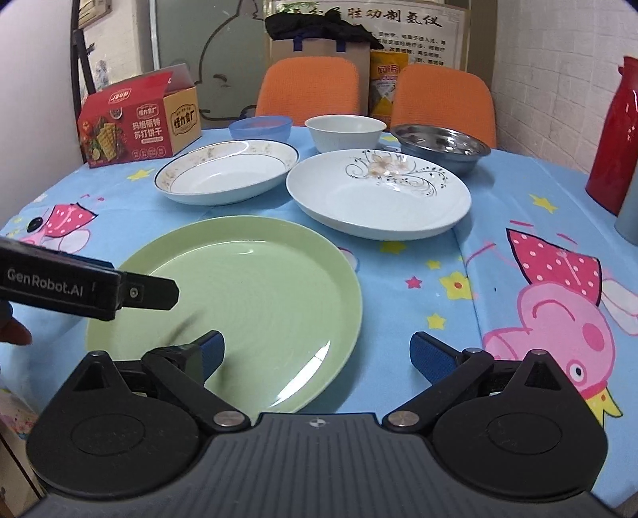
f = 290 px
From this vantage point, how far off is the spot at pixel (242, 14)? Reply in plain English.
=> The spot at pixel (242, 14) sits 107.7 cm from the camera.
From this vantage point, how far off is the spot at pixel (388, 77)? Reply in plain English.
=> The spot at pixel (388, 77) sits 108.6 cm from the camera.
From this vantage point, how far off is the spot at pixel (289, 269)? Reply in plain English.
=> The spot at pixel (289, 269) sits 21.4 cm from the camera.
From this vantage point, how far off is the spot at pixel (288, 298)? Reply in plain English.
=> The spot at pixel (288, 298) sits 19.4 cm from the camera.
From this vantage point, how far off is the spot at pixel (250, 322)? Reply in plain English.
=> The spot at pixel (250, 322) sits 17.9 cm from the camera.
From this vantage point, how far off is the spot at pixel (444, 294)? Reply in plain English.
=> The spot at pixel (444, 294) sits 19.7 cm from the camera.
